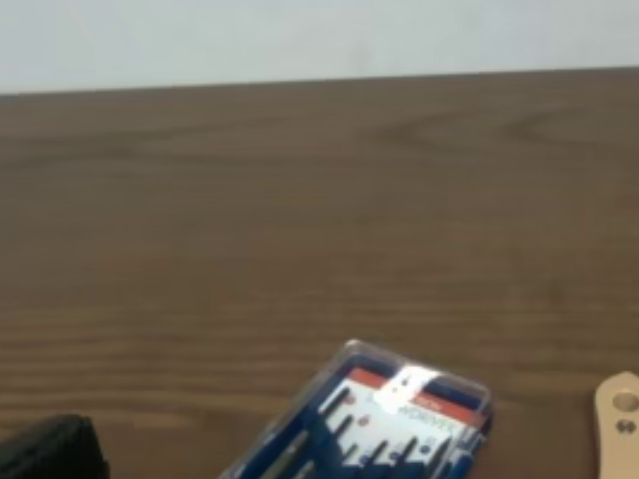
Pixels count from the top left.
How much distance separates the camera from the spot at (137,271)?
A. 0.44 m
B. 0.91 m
A
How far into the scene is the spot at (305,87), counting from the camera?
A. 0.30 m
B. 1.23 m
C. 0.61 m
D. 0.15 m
C
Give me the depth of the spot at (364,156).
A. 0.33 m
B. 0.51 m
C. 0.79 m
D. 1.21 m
B
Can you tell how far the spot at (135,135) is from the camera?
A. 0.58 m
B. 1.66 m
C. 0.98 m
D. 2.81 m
A
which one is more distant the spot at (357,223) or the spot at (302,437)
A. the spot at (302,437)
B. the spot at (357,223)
B
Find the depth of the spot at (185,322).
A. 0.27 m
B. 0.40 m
B
